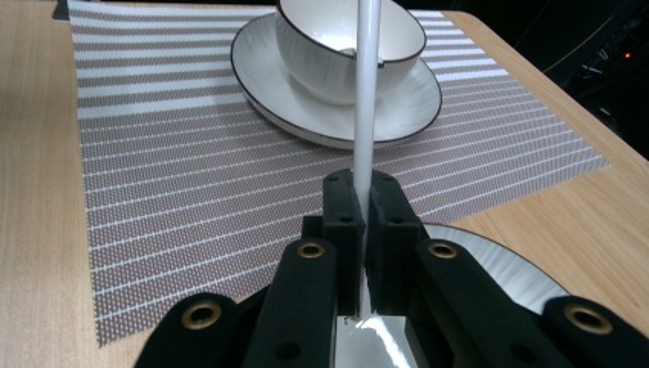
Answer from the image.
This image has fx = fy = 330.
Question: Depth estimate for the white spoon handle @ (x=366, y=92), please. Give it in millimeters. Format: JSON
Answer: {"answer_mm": 84}

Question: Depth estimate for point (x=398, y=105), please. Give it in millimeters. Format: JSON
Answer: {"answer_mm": 298}

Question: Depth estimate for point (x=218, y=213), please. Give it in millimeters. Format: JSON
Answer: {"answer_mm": 203}

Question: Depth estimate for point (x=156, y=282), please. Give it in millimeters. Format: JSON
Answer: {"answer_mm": 171}

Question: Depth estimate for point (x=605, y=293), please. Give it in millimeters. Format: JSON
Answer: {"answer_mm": 234}

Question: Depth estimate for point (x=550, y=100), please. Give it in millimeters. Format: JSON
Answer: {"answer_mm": 396}

